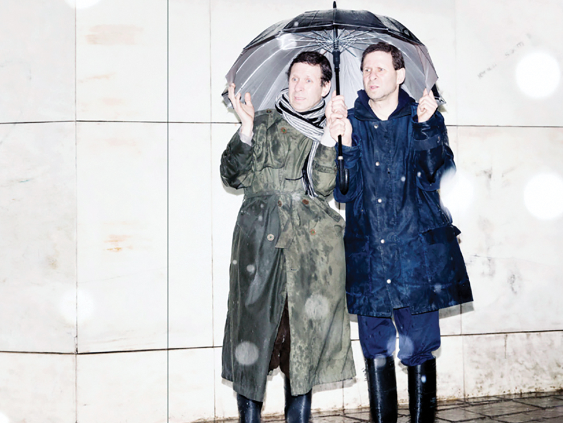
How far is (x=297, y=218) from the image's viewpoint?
382 centimetres

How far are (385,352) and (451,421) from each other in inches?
66.7

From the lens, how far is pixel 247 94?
3884mm

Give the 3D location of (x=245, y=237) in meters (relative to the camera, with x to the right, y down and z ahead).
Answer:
(-0.20, 0.15, 3.81)

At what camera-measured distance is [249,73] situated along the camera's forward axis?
165 inches

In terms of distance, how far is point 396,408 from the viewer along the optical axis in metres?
3.94

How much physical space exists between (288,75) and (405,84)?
80 centimetres

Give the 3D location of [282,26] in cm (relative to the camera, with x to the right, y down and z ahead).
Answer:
(1, -105, 391)

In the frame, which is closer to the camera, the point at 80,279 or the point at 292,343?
the point at 292,343

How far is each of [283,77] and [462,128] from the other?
245 centimetres

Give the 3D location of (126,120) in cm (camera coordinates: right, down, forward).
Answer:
(-125, -74, 562)

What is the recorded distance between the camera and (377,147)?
3.95 m

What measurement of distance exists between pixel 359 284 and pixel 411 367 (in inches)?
22.7

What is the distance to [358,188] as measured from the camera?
397cm

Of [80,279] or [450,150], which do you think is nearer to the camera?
[450,150]

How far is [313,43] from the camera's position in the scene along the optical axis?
4.18 m

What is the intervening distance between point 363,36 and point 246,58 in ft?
2.38

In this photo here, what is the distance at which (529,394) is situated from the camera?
6.05 metres

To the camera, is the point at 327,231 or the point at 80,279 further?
the point at 80,279

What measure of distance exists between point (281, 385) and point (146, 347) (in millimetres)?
1141

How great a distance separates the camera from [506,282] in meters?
6.08
